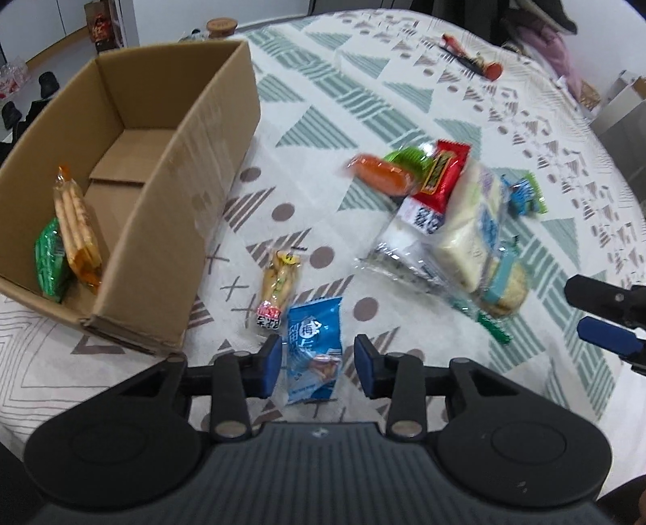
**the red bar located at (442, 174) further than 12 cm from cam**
Yes

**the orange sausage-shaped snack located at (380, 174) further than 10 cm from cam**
Yes

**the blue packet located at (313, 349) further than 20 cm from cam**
No

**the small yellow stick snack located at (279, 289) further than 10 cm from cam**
Yes

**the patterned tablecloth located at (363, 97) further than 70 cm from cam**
No

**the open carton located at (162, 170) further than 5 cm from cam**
Yes

